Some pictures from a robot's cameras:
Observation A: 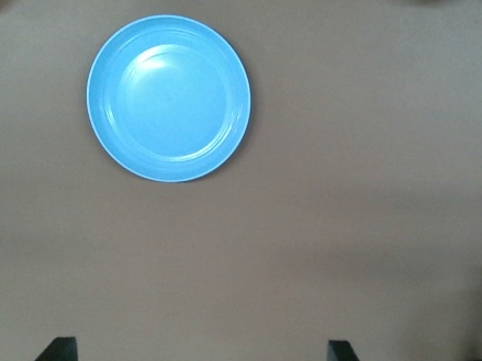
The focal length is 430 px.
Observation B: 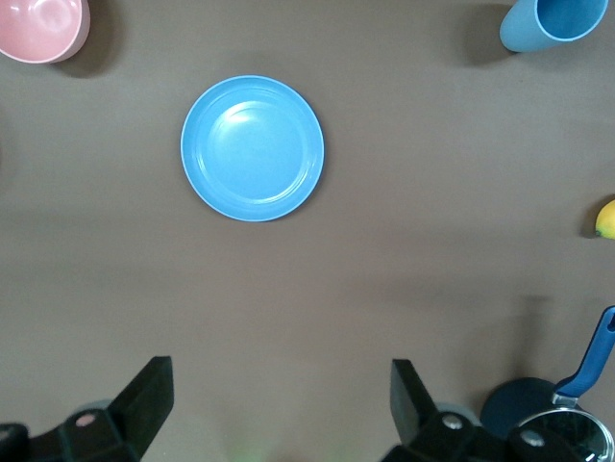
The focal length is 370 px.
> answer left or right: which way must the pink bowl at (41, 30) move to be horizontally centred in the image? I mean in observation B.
right
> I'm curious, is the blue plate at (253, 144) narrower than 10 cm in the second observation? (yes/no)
no
